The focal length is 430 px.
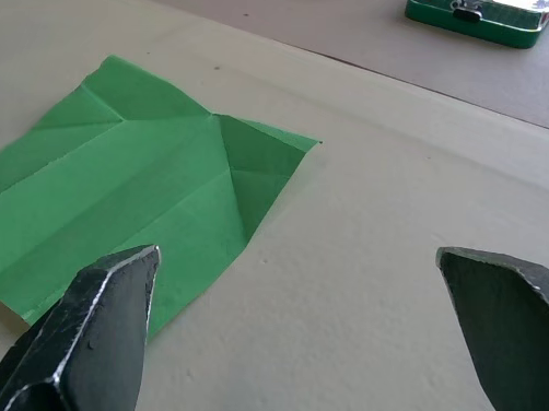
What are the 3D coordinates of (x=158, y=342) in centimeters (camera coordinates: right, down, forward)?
(-3.7, 4.3, 13.4)

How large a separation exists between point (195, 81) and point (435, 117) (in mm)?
132

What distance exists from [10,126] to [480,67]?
10.54 inches

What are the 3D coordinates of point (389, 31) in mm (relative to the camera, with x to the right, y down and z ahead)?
(79, -119, 292)

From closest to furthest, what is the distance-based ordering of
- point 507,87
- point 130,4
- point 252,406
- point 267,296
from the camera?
point 252,406 < point 267,296 < point 507,87 < point 130,4

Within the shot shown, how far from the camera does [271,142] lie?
201 millimetres

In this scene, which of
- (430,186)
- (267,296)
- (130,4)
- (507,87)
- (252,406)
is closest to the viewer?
(252,406)

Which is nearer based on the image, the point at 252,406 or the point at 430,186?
the point at 252,406

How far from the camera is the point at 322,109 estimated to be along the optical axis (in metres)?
0.22

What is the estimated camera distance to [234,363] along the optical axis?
131 millimetres

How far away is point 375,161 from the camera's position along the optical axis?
199 mm

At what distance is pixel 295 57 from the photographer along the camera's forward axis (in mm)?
262

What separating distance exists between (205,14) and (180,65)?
72mm

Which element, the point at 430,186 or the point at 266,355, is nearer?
the point at 266,355

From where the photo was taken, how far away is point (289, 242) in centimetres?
16.6

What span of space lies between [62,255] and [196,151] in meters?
0.07

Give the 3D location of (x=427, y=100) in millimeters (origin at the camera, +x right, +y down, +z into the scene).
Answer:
(84, -58, 235)

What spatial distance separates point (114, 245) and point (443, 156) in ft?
0.50

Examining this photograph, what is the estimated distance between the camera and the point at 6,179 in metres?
0.18

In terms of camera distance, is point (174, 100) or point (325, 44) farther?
point (325, 44)

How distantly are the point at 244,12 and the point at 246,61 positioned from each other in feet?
0.23

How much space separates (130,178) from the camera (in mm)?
185

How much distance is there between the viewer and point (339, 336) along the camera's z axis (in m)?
0.14
